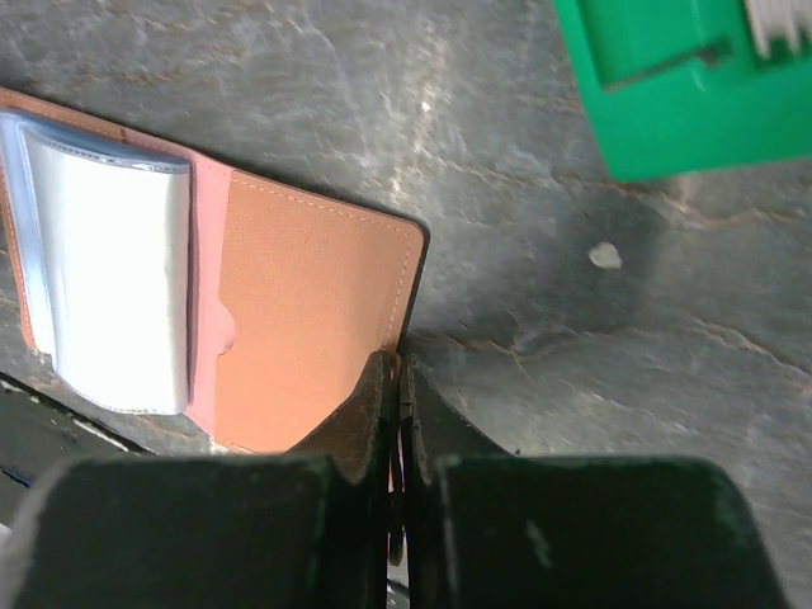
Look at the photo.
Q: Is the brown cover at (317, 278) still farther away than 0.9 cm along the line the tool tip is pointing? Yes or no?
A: yes
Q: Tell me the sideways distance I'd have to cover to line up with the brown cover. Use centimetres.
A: left 2.3
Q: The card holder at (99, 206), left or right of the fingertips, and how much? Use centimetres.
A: left 9.0
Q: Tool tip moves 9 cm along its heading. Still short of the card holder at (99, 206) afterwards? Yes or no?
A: no
